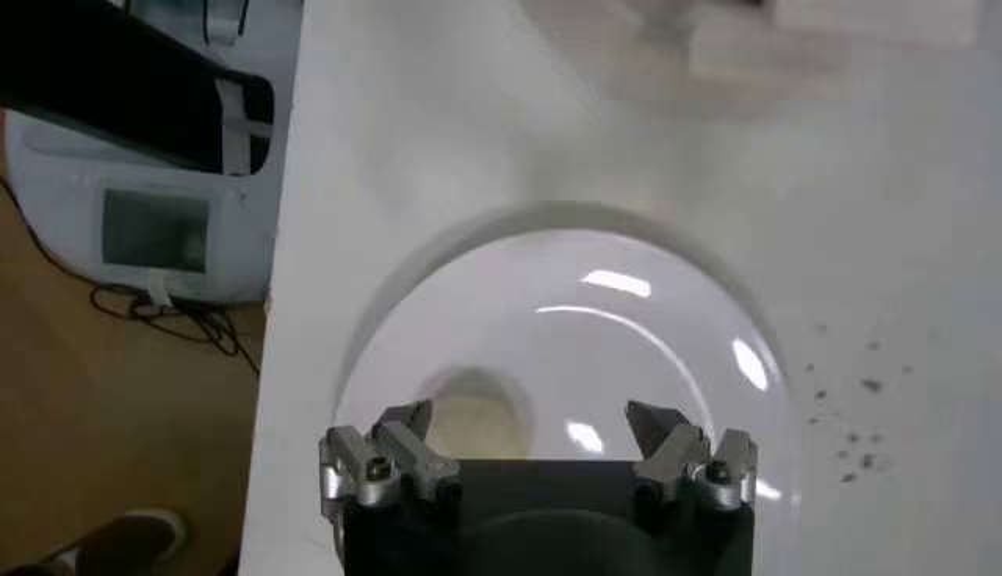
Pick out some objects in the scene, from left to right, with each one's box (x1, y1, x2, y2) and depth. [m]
white plate: [337, 230, 800, 576], 0.354 m
beige round object: [426, 369, 529, 459], 0.345 m

